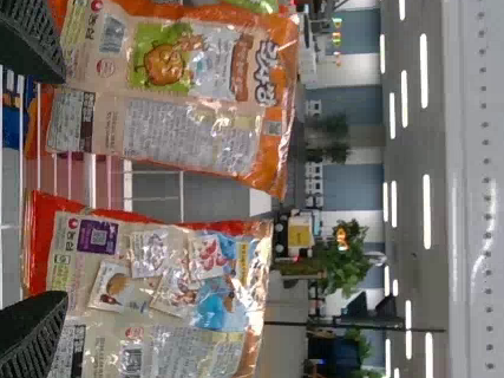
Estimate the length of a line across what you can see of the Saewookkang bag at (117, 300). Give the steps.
True span: about 20.4 cm
Opposite edges: (26, 291), (262, 316)
Span in pixels = sqrt((262 - 26)^2 + (316 - 291)^2) = 237 px
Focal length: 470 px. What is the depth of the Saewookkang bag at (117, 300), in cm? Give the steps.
Depth = focal length * true span / span in pixels = 470 * 20.4 / 237 = 40.5 cm
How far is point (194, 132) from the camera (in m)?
0.394
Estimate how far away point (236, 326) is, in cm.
41.4
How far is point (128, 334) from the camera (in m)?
0.385
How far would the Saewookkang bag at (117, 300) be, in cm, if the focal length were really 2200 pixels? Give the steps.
Depth = focal length * true span / span in pixels = 2200 * 20.4 / 237 = 189.4 cm
